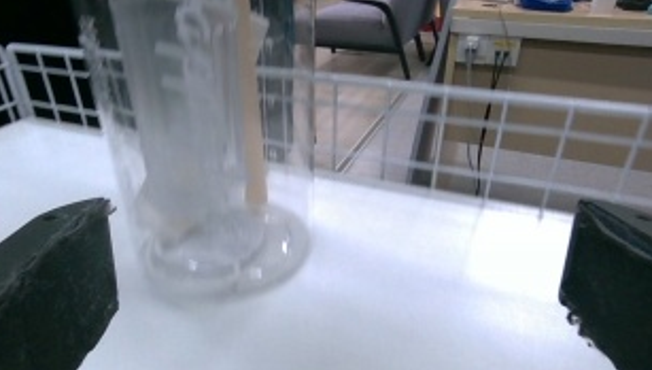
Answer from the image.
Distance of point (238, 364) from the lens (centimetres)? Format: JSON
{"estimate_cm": 14.7}
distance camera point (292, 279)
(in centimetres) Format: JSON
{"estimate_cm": 18.1}
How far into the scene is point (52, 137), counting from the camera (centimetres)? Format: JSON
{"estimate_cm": 30.0}
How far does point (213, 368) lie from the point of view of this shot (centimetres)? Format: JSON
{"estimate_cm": 14.5}
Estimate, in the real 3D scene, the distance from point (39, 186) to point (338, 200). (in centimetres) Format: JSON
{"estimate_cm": 16.4}
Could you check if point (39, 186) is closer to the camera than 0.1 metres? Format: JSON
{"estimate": false}
